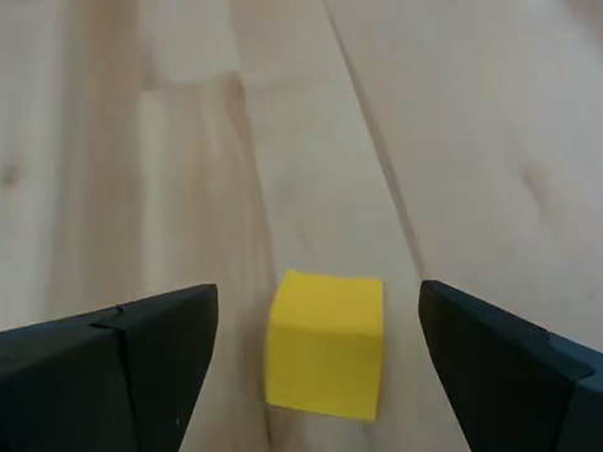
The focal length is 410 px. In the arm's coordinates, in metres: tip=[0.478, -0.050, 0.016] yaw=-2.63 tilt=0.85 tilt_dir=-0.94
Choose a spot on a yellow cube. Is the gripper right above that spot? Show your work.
Yellow cube: at (325, 342)
Spot straight below the gripper: (318, 302)
Error right in the picture ≈ 0.001 m
Error up in the picture ≈ -0.011 m
Picture right, in the arm's axes = (cos(yaw), sin(yaw)) = (cos(-2.63), sin(-2.63)) = (-0.872, -0.490)
Picture up, in the arm's axes = (-sin(yaw), cos(yaw)) = (0.490, -0.872)
Move = error right * picture right + error up * picture up = 0.001 * (-0.872, -0.490) + (-0.011) * (0.490, -0.872) = (-0.006, 0.009) m
Goal = tip + move = (0.478, -0.050) + (-0.006, 0.009) = (0.472, -0.041) m
Distance to move = sqrt((-0.006)^2 + 0.009^2) = 0.011 m
Lined up (within 0.02 m)? 0.011 < 0.02, so yes
